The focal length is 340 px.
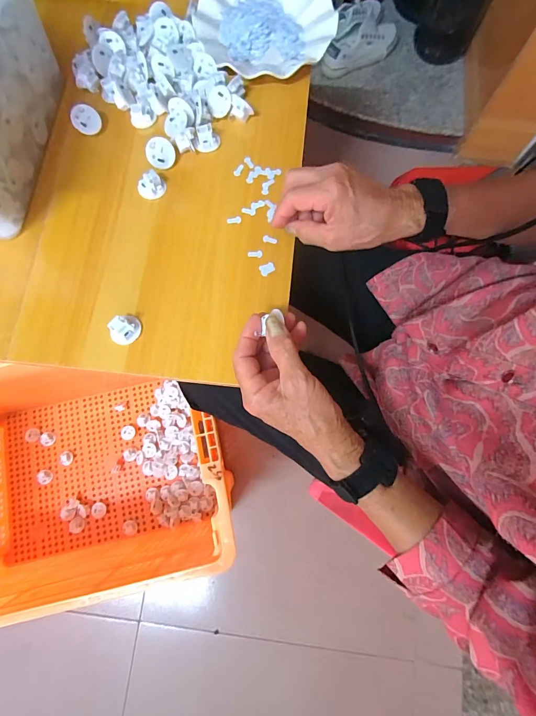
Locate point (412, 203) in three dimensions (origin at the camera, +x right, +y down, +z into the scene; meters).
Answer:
(0.138, -0.147, 0.326)

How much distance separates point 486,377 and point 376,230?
0.544 ft

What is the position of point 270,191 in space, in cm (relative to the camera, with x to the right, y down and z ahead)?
(0.3, -20.1, 41.4)

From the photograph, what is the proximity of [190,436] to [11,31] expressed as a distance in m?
0.70

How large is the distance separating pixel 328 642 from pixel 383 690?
153 millimetres

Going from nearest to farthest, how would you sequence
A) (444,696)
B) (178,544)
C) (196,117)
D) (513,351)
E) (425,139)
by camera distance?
(513,351)
(196,117)
(178,544)
(444,696)
(425,139)

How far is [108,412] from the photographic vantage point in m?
0.85

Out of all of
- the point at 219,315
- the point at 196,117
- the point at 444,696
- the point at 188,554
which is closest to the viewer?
the point at 219,315

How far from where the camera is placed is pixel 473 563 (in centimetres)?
27.2

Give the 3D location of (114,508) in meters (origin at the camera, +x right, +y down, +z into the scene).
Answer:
(-0.355, 0.349, 0.795)

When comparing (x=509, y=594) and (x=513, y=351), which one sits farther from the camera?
(x=513, y=351)

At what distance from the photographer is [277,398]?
29.3 centimetres

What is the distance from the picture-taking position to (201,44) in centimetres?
43.5

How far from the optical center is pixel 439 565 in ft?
0.89

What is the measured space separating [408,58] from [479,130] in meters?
0.33

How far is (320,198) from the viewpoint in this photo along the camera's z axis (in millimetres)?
321

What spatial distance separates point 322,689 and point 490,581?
87.3cm

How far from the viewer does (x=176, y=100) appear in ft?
1.35

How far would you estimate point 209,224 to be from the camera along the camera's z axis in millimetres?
409

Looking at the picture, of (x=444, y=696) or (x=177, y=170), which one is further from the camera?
(x=444, y=696)

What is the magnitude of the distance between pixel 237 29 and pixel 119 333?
1.441 feet

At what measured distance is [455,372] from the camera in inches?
12.40

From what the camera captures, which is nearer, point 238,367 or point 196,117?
point 238,367
